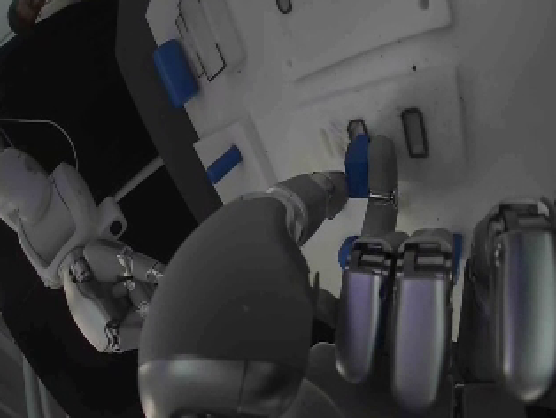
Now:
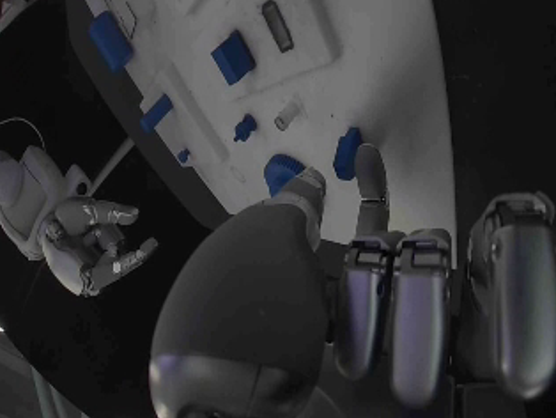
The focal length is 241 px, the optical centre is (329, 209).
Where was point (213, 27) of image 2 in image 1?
[329, 106]
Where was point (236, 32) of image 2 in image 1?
[360, 122]
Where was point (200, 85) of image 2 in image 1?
[285, 153]
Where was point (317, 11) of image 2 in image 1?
[461, 136]
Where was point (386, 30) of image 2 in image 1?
[515, 168]
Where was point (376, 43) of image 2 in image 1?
[503, 176]
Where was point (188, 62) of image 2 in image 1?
[276, 127]
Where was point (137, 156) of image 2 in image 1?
[162, 180]
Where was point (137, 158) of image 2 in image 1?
[162, 181]
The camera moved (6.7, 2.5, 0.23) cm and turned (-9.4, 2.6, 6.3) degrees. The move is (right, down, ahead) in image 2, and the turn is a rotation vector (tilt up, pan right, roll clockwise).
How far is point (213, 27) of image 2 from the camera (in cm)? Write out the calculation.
In image 1: (329, 106)
Lens distortion: too large to triangulate
Depth by eye ≈ 13.9 cm
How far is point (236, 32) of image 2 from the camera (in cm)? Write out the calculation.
In image 1: (360, 122)
Lens distortion: too large to triangulate
Depth by eye ≈ 13.1 cm
